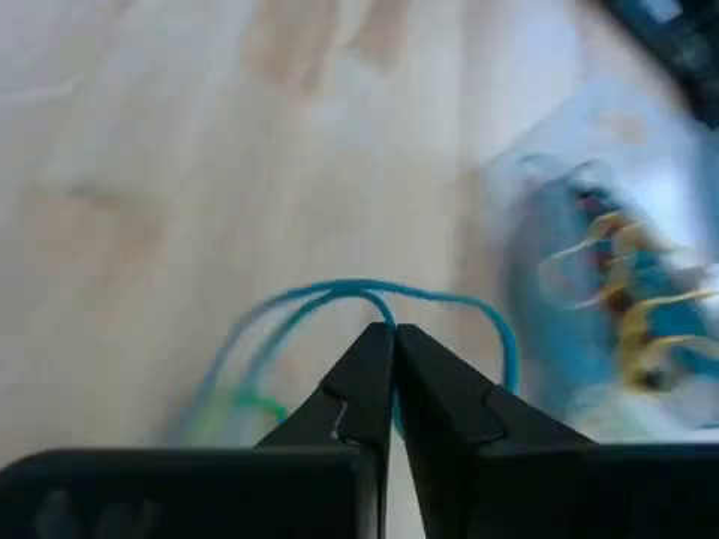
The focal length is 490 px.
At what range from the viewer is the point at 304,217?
0.690 ft

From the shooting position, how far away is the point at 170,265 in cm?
17.1

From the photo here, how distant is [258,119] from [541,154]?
21.8cm

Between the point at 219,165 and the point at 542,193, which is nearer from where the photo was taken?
the point at 219,165

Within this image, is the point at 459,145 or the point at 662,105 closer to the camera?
the point at 459,145

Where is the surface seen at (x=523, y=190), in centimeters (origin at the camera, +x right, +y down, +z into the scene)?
(10.4, -5.0, 30.9)

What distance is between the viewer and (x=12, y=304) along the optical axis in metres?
0.141

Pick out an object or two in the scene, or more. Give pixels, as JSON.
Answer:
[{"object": "teal rubber band", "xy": [346, 288]}]

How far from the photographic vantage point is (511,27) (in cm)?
38.2

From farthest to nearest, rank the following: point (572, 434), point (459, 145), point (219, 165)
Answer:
point (459, 145) → point (219, 165) → point (572, 434)

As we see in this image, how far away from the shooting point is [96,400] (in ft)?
0.477

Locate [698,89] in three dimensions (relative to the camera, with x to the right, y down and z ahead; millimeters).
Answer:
(400, -213, 570)

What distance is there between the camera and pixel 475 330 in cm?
24.9

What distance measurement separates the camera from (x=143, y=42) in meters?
0.192

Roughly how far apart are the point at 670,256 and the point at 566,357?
10.3cm

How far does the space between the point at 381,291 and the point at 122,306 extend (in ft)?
0.355

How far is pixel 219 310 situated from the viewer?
0.176 metres

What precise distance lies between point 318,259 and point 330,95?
0.091 m
